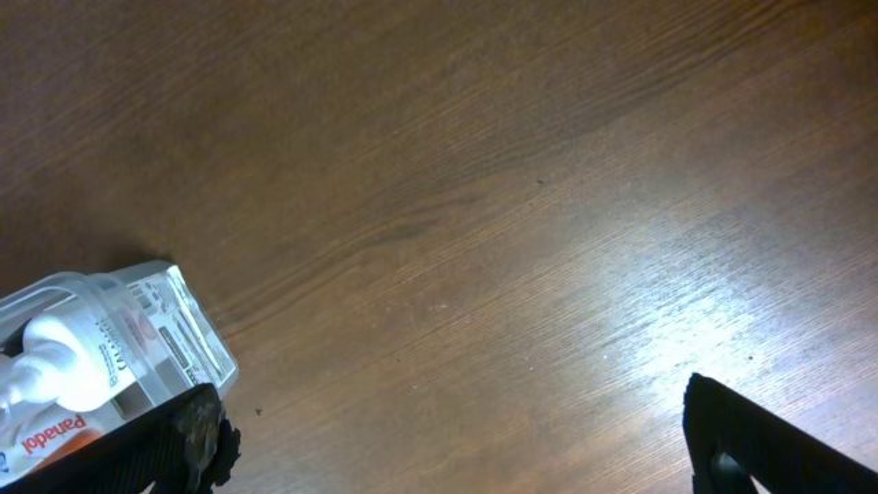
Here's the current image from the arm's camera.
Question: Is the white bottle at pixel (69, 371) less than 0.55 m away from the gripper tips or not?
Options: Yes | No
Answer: Yes

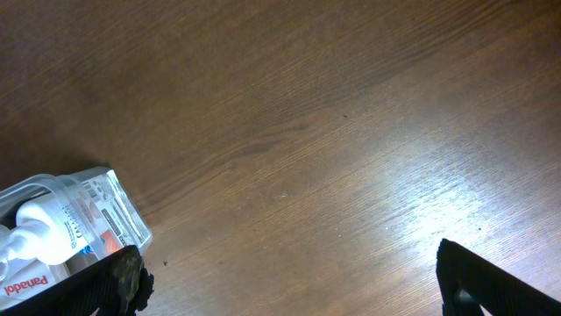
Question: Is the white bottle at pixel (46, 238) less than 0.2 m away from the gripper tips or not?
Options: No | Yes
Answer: No

